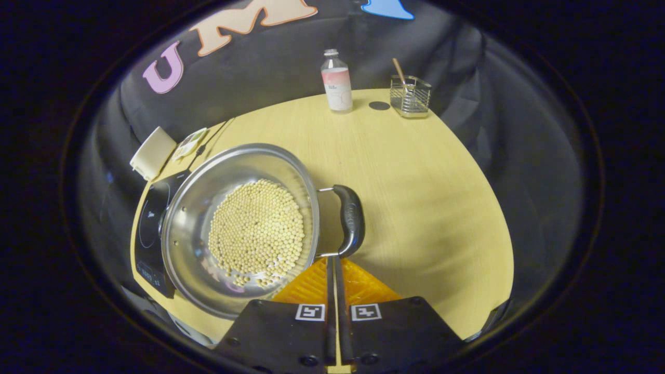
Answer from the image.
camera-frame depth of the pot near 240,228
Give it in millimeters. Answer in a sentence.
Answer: The z-distance from the camera to the pot near 240,228 is 228 mm.
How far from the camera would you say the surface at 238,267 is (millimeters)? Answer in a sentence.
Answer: The range from the camera to the surface at 238,267 is 194 mm.
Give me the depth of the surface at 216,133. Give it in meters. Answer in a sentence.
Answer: The depth of the surface at 216,133 is 0.449 m.
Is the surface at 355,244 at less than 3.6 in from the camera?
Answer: Nope.
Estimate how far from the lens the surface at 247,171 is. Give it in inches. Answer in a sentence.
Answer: The surface at 247,171 sits 10.2 in from the camera.
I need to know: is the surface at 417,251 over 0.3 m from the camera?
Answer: Nope.
